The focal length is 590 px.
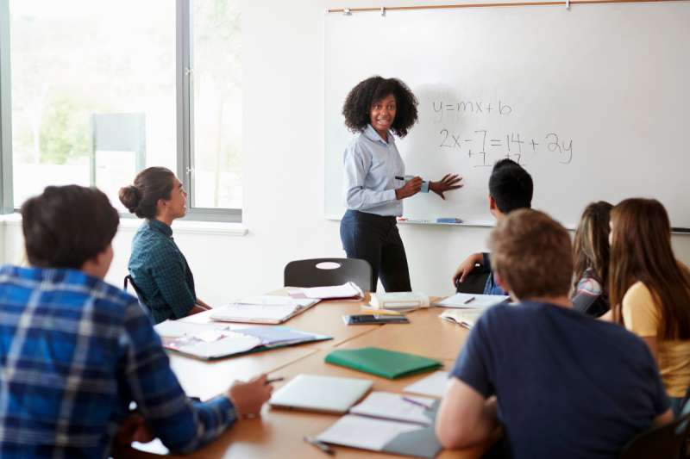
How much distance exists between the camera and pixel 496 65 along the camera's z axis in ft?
11.2

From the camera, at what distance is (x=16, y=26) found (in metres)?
4.57

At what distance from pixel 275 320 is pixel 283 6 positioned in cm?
242

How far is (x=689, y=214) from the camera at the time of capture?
127 inches

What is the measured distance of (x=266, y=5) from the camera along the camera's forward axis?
380 cm

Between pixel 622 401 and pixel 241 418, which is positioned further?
pixel 241 418

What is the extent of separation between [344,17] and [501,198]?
1793 millimetres

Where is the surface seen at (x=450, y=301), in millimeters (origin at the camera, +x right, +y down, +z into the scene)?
(430, 295, 2408)

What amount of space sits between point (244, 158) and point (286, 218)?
1.63ft

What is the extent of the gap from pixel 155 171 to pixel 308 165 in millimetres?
1444

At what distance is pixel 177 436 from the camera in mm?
1082

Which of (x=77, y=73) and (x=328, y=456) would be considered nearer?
(x=328, y=456)

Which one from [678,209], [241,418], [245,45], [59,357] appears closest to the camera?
[59,357]

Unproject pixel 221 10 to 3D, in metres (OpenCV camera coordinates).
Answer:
(-0.86, -1.52, 4.11)

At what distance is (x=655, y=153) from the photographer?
3.25 metres

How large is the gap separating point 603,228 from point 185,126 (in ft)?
10.00

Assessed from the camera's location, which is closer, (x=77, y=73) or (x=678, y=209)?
(x=678, y=209)

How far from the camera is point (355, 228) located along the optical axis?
331 centimetres

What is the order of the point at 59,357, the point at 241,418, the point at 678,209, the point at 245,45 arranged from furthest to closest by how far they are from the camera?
1. the point at 245,45
2. the point at 678,209
3. the point at 241,418
4. the point at 59,357

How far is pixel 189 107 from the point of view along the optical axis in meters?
4.21

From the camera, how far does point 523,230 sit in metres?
1.15

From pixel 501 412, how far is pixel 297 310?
1.28 metres

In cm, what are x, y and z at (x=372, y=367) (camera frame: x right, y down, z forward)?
(7, 36, 154)
